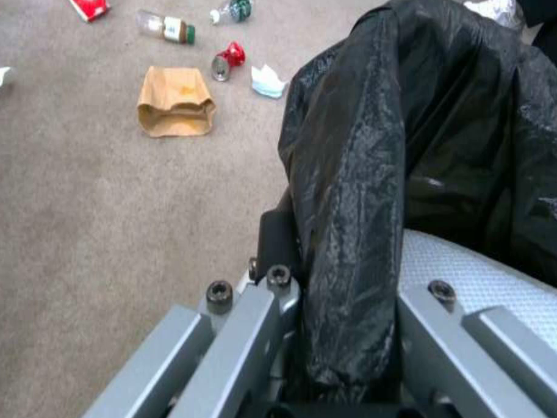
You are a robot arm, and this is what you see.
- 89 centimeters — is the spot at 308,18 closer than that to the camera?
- No.
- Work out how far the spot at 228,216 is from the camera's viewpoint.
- 62.3 centimeters.
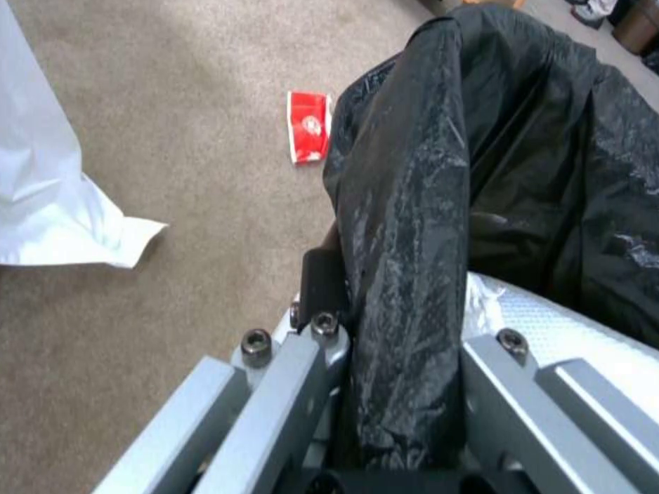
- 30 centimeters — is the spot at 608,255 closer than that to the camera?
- Yes.
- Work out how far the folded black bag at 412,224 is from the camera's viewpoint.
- 9.4 centimeters.
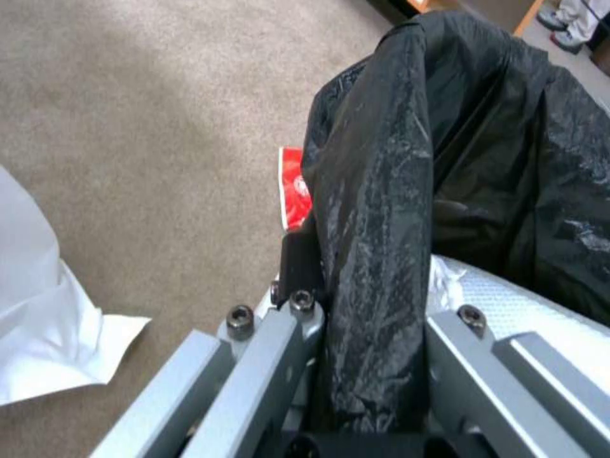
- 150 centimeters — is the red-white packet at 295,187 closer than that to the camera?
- Yes.
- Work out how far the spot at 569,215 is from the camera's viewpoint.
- 17.6 centimeters.
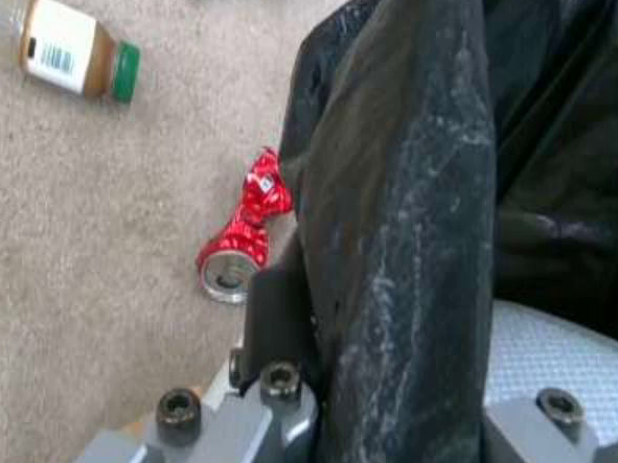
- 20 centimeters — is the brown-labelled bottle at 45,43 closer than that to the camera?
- No.
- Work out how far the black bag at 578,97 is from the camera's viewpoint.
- 17.7 centimeters.
